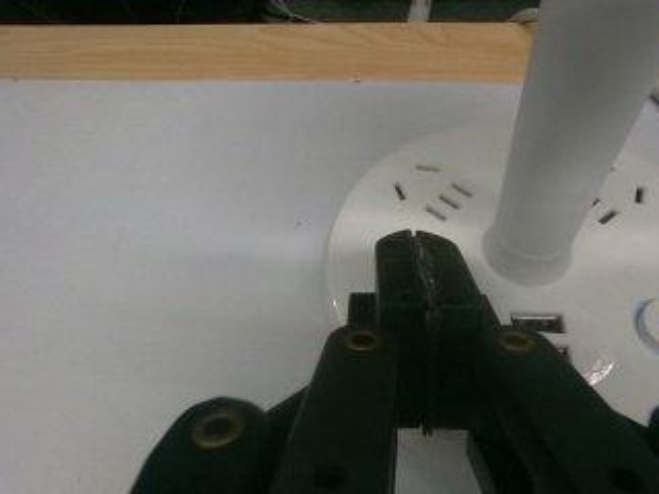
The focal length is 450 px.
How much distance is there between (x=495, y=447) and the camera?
69 mm

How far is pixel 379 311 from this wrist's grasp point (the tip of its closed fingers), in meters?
0.035

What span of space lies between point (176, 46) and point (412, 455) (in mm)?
307

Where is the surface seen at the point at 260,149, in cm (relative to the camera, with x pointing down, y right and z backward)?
(-4.5, -3.1, -21.0)

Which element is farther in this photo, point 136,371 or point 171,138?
point 171,138

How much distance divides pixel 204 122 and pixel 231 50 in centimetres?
10.2

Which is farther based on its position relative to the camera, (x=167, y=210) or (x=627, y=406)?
(x=167, y=210)

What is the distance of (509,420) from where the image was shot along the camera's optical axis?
5.9cm

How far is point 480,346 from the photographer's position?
0.071m

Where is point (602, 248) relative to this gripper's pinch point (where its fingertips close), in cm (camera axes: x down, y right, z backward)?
(-0.6, 5.8, -0.8)

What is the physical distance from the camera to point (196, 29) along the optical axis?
12.83 inches

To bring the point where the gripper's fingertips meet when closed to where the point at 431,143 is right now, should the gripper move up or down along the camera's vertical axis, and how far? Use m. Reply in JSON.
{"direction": "up", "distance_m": 0.043}

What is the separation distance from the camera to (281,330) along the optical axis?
15.4cm

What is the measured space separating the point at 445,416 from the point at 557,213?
5.4cm

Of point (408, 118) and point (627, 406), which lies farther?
point (408, 118)

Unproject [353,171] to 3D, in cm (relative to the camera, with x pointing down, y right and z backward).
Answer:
(-3.2, 1.1, -19.4)

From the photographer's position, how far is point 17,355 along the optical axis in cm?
16.3

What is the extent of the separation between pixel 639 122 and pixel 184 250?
205mm

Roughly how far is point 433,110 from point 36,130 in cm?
20.1

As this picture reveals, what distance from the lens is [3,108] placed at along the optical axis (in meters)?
0.257

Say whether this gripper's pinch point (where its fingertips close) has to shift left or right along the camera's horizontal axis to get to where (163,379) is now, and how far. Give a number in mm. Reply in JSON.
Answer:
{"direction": "left", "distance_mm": 72}

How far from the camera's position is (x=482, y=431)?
7.2cm

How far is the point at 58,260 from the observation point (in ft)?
0.611

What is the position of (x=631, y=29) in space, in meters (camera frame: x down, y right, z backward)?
(-0.033, 0.046, -0.064)

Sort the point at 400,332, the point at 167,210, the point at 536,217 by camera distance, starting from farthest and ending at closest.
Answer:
the point at 167,210, the point at 536,217, the point at 400,332

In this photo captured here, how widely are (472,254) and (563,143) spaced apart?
4.7 centimetres

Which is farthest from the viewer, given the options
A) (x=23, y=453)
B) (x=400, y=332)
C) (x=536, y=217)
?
(x=23, y=453)
